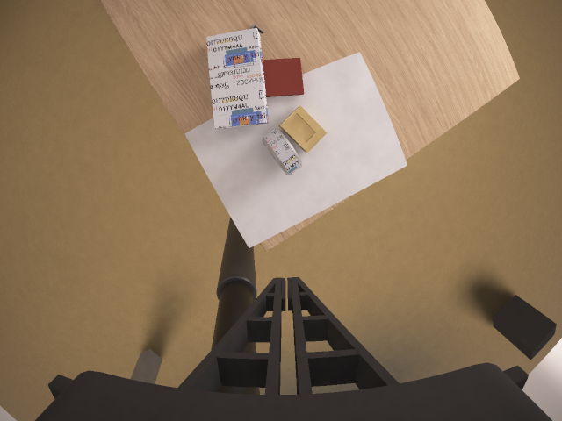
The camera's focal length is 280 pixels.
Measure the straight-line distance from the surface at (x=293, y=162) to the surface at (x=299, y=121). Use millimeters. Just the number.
96

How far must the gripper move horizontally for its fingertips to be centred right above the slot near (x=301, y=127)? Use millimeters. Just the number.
125

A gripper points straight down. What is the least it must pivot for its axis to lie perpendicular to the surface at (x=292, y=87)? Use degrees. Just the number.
0

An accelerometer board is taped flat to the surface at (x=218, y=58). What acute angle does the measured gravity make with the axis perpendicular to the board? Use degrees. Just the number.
10

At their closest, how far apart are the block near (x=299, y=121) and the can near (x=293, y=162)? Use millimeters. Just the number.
10

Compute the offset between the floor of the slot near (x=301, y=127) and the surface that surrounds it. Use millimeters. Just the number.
6

